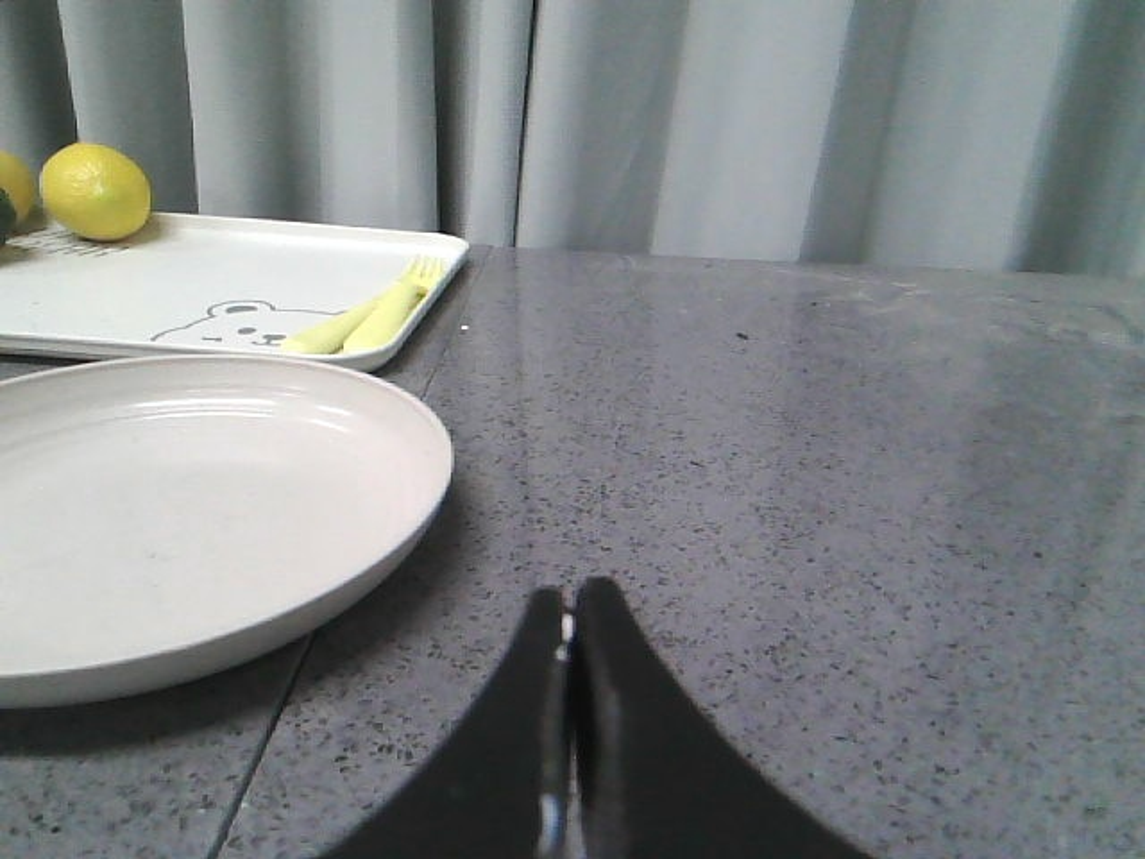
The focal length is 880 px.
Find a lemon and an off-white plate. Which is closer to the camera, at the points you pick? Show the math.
Lemon: pixel (93, 188), depth ≈ 58.5 cm
Off-white plate: pixel (201, 509), depth ≈ 30.5 cm
Depths: 30.5 < 58.5
Closer to the camera: off-white plate
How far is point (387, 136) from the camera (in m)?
0.666
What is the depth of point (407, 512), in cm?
28.8
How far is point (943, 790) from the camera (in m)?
0.212
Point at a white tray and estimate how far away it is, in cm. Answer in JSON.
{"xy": [197, 285], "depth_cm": 54.2}
